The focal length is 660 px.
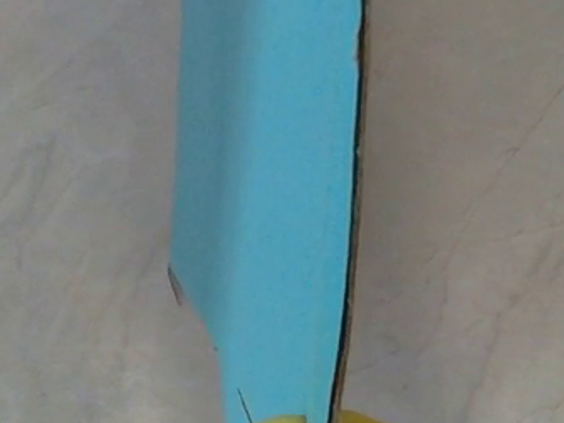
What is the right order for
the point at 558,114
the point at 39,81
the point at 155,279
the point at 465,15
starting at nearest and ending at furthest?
the point at 558,114, the point at 465,15, the point at 155,279, the point at 39,81

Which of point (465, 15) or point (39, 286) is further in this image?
point (39, 286)

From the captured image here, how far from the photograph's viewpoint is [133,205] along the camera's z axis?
40.6cm

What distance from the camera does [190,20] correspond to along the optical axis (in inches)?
15.25

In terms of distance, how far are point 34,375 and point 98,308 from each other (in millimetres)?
66

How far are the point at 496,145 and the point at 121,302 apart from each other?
9.24 inches

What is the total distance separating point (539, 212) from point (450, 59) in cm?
8.8

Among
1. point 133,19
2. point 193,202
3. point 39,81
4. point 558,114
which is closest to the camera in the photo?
point 558,114

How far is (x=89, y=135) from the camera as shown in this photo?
1.402 feet

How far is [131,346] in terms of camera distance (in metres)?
0.40

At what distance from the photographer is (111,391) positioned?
1.305 ft

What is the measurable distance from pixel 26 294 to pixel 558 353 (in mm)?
326

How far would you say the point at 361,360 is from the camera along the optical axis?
33.1 centimetres

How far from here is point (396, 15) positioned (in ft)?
1.12

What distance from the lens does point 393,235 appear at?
0.33 m

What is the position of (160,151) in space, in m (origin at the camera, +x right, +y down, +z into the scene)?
(-0.073, -0.036, 0.401)

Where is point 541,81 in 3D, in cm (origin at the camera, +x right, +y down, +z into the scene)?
(12.3, -6.2, 30.6)

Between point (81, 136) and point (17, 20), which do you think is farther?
point (17, 20)

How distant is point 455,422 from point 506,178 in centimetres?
11.7

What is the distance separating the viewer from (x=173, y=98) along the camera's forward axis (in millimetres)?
401

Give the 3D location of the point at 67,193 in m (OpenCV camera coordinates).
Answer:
(-0.138, -0.011, 0.430)

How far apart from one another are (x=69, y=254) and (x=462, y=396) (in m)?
0.26
